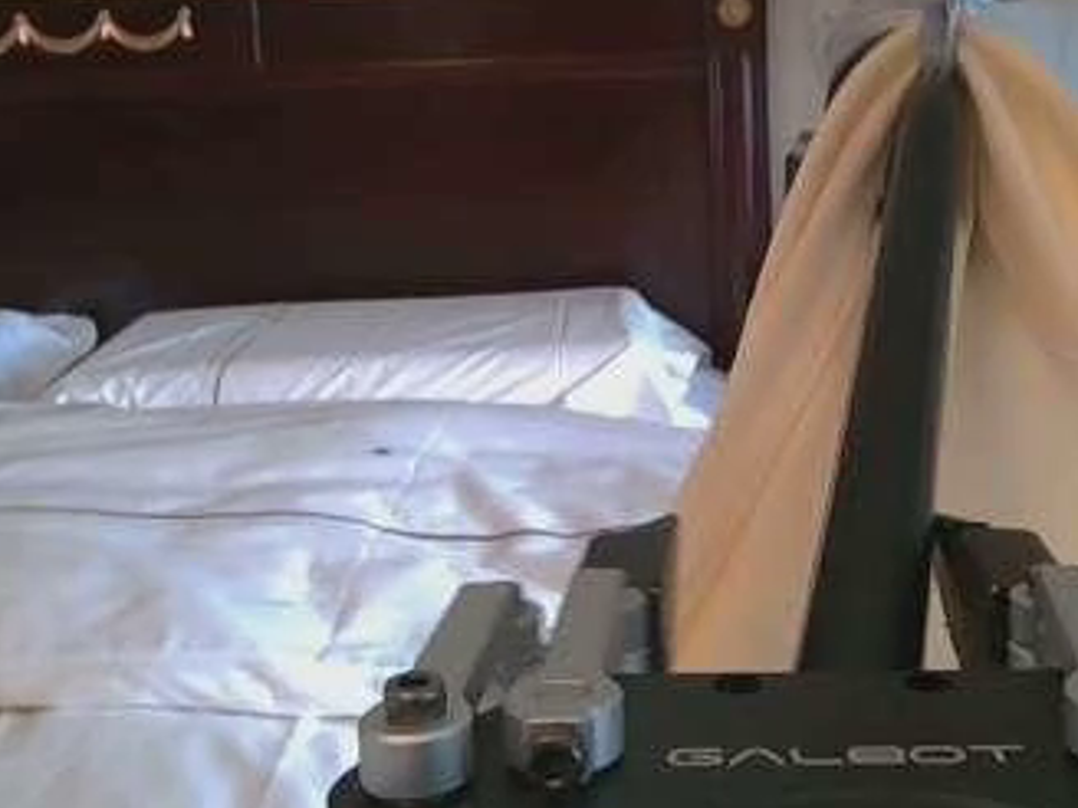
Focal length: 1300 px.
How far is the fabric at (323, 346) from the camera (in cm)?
158.2
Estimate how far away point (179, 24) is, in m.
1.76
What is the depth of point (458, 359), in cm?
142.0
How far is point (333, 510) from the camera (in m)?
0.96
